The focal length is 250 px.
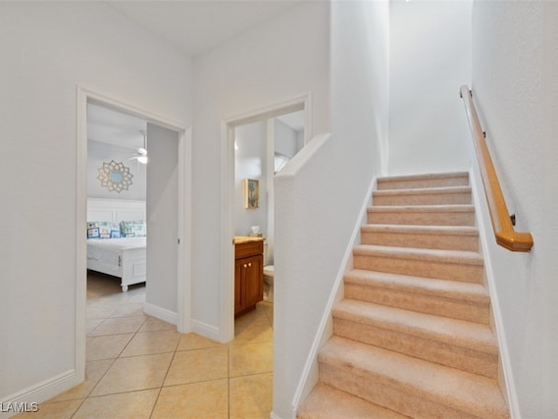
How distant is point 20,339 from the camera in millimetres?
1495

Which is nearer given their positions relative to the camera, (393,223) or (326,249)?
(326,249)

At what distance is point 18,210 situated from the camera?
4.88 ft

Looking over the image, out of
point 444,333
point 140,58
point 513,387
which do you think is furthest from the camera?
point 140,58

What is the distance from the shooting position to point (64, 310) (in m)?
1.67

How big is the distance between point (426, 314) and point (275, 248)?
1.08m

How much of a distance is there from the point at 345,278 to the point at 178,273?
1.61m

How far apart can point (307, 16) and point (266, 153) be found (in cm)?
242

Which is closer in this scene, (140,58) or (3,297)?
(3,297)

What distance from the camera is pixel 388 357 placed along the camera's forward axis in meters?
1.40

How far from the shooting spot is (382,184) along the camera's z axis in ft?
9.22

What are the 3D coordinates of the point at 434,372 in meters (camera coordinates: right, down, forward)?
(0.82, 0.85, 1.27)

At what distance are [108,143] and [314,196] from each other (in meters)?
5.94

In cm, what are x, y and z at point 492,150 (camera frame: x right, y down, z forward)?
(123, -34, 139)

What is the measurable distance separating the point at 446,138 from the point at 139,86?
11.8ft

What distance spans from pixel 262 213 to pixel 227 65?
2.31m

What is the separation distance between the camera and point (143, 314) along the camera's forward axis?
2.89 metres

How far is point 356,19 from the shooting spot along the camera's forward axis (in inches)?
84.8

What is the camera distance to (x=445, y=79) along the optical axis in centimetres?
323

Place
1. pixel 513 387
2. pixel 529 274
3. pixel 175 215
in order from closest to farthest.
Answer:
pixel 529 274
pixel 513 387
pixel 175 215

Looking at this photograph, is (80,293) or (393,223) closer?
(80,293)

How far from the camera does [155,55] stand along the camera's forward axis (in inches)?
87.5

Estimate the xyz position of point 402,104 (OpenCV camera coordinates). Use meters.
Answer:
(1.78, -1.50, 3.50)
